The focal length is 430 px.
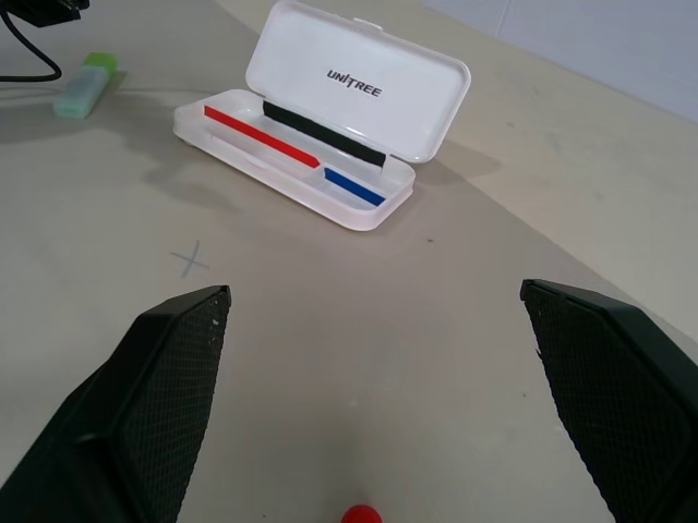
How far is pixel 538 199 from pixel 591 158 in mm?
117

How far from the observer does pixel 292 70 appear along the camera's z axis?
0.376 meters

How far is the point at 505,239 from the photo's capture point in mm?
319

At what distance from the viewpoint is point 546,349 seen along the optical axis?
0.299 ft

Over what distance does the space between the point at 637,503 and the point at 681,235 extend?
0.364 meters

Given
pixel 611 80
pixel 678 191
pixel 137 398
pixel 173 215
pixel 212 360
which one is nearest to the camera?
pixel 137 398

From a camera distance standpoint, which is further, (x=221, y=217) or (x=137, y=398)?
(x=221, y=217)

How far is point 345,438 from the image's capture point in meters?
0.194

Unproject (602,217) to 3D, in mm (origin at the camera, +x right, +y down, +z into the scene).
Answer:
(213, -36, 351)

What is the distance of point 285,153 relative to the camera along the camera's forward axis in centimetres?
34.1

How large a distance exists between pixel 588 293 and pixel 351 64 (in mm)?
319

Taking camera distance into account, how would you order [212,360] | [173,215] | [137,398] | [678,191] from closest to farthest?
[137,398] < [212,360] < [173,215] < [678,191]

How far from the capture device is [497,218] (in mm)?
337

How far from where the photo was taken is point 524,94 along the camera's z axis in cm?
53.1

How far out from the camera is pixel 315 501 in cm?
17.1

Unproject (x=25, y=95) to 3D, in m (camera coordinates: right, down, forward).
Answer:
(-0.275, -0.144, 0.369)

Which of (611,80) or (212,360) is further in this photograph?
(611,80)

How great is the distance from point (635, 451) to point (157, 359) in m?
0.074

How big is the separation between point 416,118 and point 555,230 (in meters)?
0.139

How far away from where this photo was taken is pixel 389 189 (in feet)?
1.106

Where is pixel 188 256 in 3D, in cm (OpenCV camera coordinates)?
(-9.8, -0.3, 27.2)

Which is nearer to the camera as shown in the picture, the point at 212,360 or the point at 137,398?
the point at 137,398
